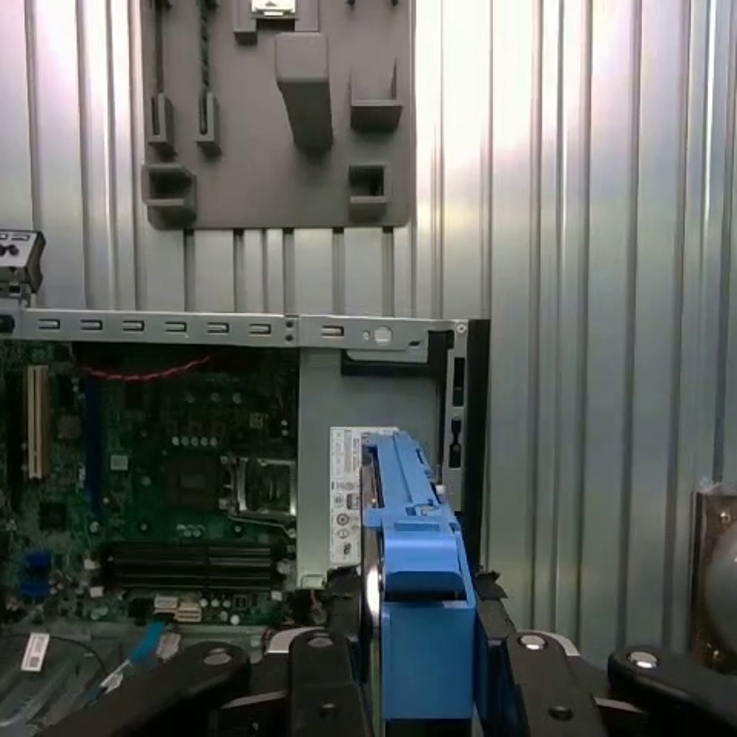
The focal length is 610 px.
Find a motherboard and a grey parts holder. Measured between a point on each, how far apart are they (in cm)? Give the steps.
Motherboard: at (145, 459), depth: about 47.5 cm
Grey parts holder: at (281, 145), depth: about 47.3 cm
Difference across the image: about 26.8 cm
Depth difference = 47.5 - 47.3 = 0.2 cm
Straight-line distance = sqrt(difference across the image^2 + depth difference^2) = sqrt(26.8^2 + 0.2^2) = 26.8 cm
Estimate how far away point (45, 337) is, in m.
0.313
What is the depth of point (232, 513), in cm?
47.7
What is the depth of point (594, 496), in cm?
50.5
